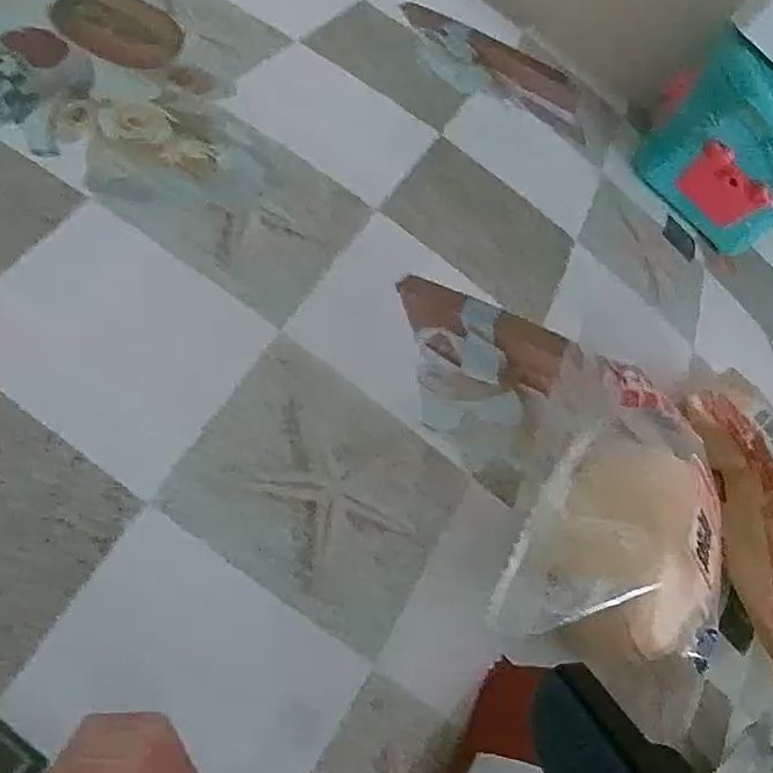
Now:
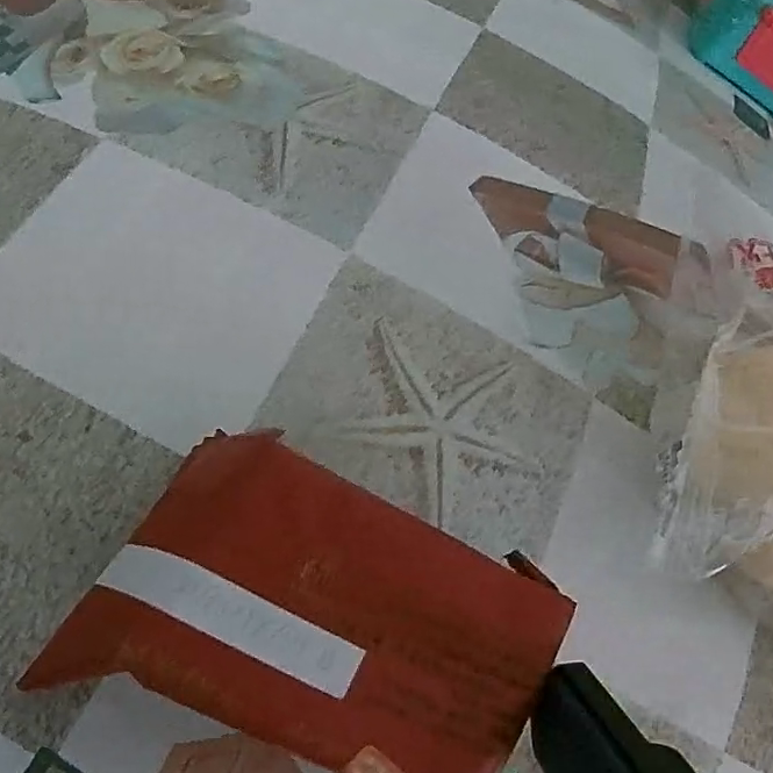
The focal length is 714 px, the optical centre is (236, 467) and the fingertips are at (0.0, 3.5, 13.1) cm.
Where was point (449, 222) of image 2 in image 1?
[371, 313]
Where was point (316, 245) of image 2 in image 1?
[254, 321]
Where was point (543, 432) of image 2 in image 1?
[421, 502]
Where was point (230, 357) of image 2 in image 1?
[169, 408]
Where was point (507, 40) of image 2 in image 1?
[459, 147]
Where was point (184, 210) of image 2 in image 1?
[148, 275]
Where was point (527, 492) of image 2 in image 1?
[400, 549]
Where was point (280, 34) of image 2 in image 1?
[257, 121]
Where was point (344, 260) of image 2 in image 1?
[275, 337]
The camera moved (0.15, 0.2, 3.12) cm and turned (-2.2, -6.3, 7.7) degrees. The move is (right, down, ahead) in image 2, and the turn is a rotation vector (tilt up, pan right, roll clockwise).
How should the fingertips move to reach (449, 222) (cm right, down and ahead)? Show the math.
Same point in image 1: (371, 313)
Lens distortion: too large to triangulate
Depth ≈ 16.3 cm
Right of the camera ≈ 5.2 cm
Down from the camera ≈ -6.0 cm
Offset = (right, down, depth) − fingertips = (5.2, -6.0, 16.3) − (0.0, 3.5, 13.1) = (5.2, -9.5, 3.2) cm
Between the fingers? no
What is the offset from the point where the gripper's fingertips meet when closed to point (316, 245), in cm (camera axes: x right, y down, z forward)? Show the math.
Same point in image 1: (254, 321)
Lens distortion: too large to triangulate
Depth ≈ 15.5 cm
Right of the camera ≈ 1.8 cm
Down from the camera ≈ -5.0 cm
Offset = (right, down, depth) − fingertips = (1.8, -5.0, 15.5) − (0.0, 3.5, 13.1) = (1.8, -8.5, 2.4) cm
Between the fingers? no
